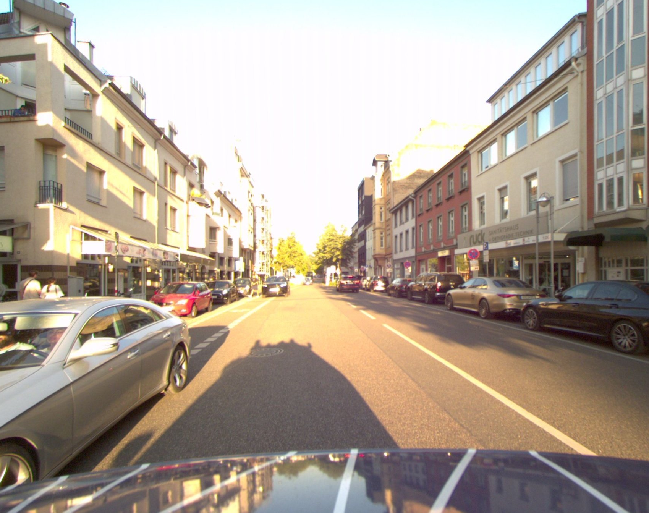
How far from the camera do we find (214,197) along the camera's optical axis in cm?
3659

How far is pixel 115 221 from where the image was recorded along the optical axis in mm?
18002

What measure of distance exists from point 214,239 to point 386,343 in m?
30.3

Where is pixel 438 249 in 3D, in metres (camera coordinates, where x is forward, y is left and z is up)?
(27.75, -9.49, 0.55)

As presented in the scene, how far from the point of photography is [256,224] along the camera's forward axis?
64.3 metres

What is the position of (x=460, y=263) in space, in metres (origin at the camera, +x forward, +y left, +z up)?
(24.87, -10.12, -0.57)

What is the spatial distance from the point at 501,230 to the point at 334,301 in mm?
10092

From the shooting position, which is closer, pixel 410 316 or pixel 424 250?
pixel 410 316

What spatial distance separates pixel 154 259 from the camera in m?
19.0

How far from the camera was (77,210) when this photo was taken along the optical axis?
50.0 feet

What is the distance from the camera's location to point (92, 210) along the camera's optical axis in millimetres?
16268

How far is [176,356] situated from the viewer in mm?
4993

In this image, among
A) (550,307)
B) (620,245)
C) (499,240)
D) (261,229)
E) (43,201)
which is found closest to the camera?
(550,307)

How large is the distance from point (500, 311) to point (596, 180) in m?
6.12

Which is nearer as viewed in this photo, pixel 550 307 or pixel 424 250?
pixel 550 307

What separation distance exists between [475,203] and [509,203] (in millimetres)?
3785

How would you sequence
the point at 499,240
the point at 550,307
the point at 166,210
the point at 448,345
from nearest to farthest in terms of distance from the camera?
the point at 448,345, the point at 550,307, the point at 499,240, the point at 166,210

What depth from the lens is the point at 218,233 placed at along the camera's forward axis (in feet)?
118

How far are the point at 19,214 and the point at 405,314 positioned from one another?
14989 millimetres

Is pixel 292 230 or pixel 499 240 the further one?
pixel 292 230

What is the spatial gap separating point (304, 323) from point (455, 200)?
17886 mm

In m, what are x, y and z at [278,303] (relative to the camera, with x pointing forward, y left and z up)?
(21.26, 2.67, -2.85)

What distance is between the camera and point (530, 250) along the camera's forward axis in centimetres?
1533
